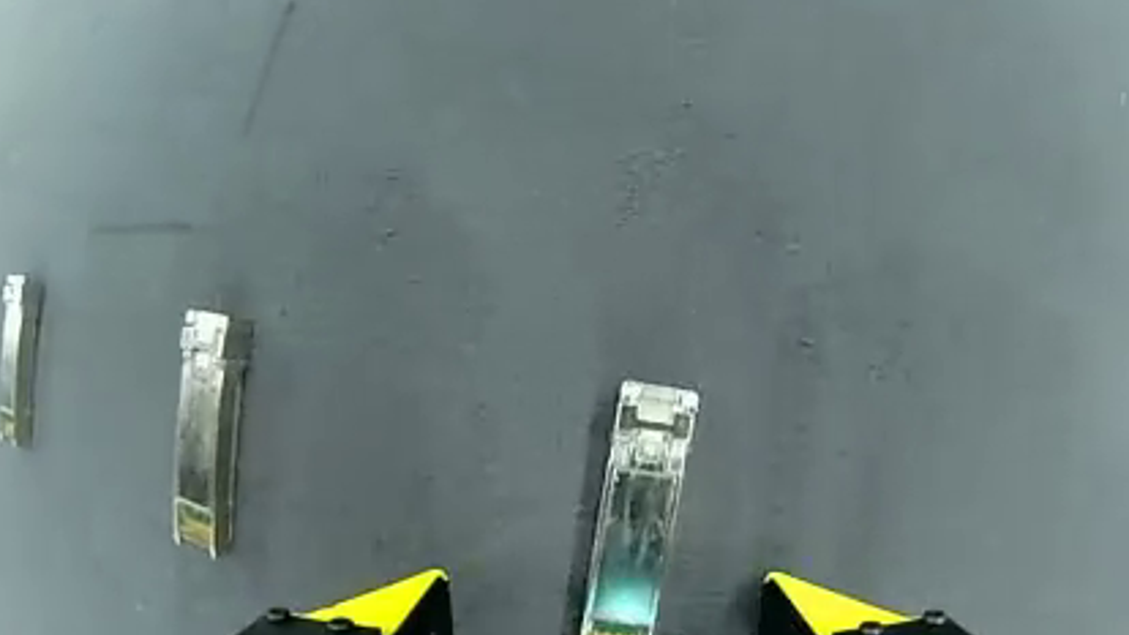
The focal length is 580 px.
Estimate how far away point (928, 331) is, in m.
0.113
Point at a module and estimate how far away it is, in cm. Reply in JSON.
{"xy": [639, 521], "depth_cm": 11.1}
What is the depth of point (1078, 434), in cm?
11.1
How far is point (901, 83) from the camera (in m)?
0.116
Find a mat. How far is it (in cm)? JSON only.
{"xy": [890, 194], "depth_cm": 11.5}
